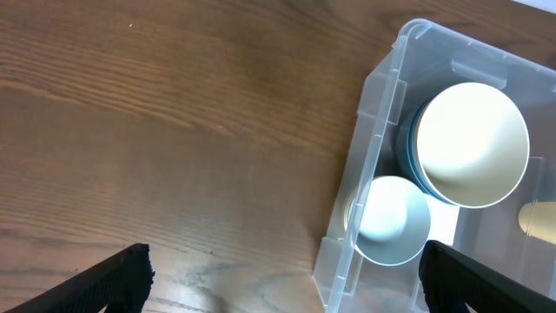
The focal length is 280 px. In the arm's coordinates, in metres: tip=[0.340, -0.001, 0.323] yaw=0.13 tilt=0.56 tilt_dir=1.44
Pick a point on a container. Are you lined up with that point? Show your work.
Container: at (437, 59)
Spot straight below the gripper: (241, 196)
Error right in the picture: about 0.259 m
Error up in the picture: about 0.194 m
Picture right, in the arm's axes = (cos(yaw), sin(yaw)) = (cos(0.13), sin(0.13)) = (0.992, 0.130)
Picture up, in the arm's axes = (-sin(yaw), cos(yaw)) = (-0.130, 0.992)
Move = error right * picture right + error up * picture up = 0.259 * (0.992, 0.130) + 0.194 * (-0.130, 0.992) = (0.232, 0.226) m
New position = tip + move = (0.340, -0.001) + (0.232, 0.226) = (0.572, 0.225) m
Length of the move = sqrt(0.232^2 + 0.226^2) = 0.324 m
Lined up (within 0.02 m)? 0.324 >= 0.02, so no
